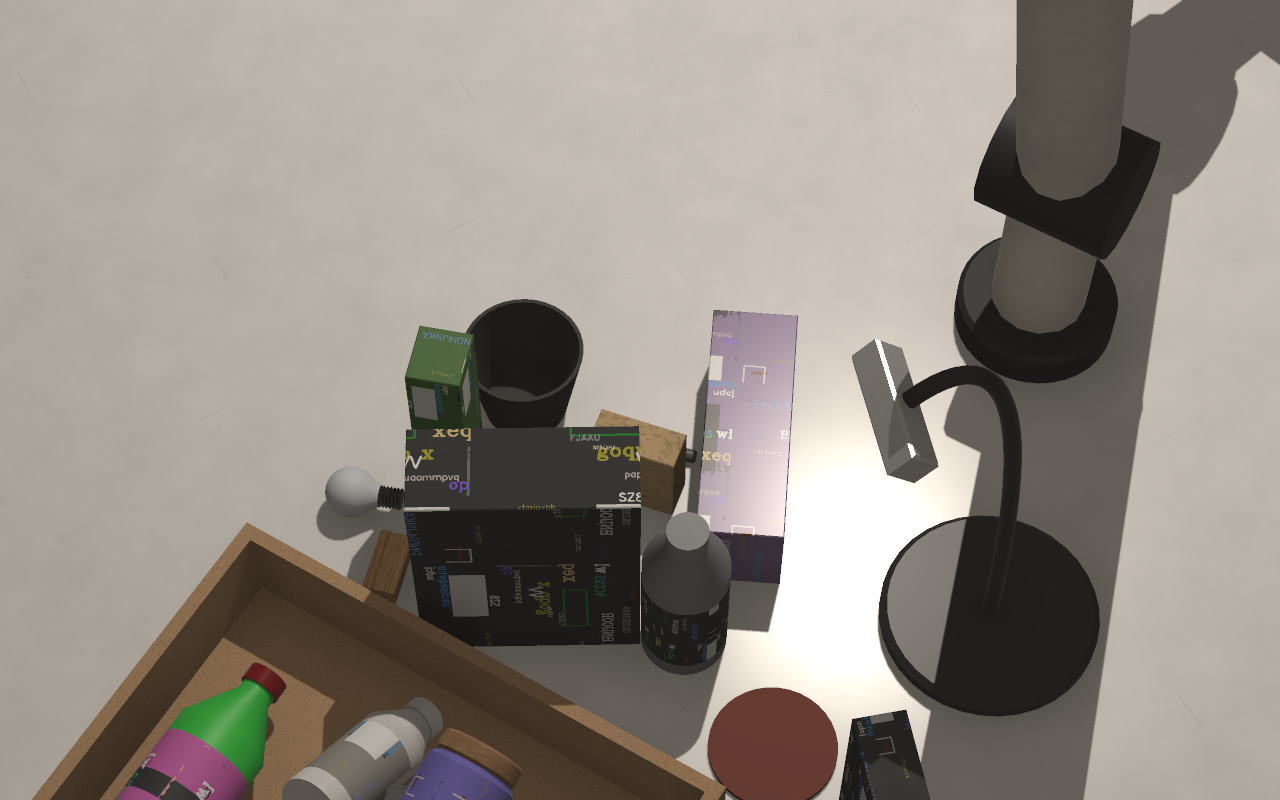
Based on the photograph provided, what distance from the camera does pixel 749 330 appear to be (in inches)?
80.09

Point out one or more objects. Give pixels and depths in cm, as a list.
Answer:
- box (526,533): 182.9 cm
- jar (463,771): 179.0 cm

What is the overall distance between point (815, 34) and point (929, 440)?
2.251 feet

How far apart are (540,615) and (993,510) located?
14.23 inches

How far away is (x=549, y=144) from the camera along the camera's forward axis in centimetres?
221.6

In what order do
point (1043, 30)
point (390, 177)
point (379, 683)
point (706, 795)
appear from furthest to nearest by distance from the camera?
point (390, 177) > point (379, 683) > point (706, 795) > point (1043, 30)

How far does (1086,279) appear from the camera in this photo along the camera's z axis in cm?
203.6

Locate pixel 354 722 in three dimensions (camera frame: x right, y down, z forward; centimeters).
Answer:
(-20.6, 23.2, 193.8)

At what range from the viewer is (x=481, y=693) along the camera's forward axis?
6.298 ft

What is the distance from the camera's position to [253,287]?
2.141 meters

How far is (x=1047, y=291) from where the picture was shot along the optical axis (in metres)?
2.029

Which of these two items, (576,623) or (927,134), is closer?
(576,623)

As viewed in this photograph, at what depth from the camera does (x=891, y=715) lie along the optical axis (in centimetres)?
175.3

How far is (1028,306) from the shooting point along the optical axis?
2052 millimetres

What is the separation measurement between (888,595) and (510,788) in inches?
13.21

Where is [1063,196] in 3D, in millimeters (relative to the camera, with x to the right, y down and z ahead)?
(301, -145, 1913)

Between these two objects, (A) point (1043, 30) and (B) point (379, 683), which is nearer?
(A) point (1043, 30)

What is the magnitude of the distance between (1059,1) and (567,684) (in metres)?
0.635
